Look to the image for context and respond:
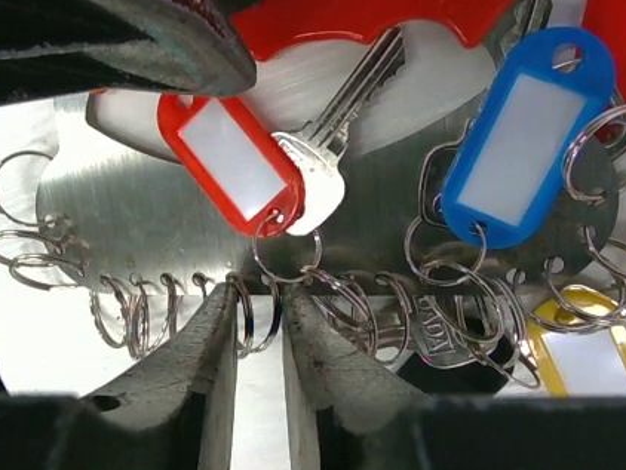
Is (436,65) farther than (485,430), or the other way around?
(436,65)

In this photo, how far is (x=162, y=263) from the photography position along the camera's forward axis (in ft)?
0.54

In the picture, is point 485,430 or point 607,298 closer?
point 485,430

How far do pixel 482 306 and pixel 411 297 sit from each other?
0.056 feet

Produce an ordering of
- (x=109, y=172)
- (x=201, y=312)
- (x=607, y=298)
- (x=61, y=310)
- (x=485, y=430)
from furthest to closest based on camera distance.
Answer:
(x=61, y=310) > (x=109, y=172) > (x=607, y=298) > (x=201, y=312) > (x=485, y=430)

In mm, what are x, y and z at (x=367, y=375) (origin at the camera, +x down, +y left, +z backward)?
(21, -8, -87)

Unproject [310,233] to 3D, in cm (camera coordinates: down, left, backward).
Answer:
(0.0, 0.1, -15.0)

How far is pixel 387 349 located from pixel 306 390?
7.7 centimetres

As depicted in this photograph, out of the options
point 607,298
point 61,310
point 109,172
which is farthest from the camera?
point 61,310

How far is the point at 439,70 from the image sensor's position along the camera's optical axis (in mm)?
133

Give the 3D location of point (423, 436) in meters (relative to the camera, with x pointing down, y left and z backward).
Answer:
(0.012, -0.006, -0.034)

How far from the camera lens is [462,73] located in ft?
0.43

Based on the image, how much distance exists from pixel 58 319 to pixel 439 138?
5.13 inches

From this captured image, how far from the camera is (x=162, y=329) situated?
0.561 feet

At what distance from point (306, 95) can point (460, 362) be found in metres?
0.08

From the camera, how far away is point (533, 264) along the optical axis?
138 mm

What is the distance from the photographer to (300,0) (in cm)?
13.1

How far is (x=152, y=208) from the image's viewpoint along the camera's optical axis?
0.522 feet

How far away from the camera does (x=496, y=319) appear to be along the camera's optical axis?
14.4 cm

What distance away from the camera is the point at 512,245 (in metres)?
0.13

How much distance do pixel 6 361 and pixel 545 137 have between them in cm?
18.1

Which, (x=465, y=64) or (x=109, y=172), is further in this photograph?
(x=109, y=172)

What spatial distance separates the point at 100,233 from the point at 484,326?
0.356 ft
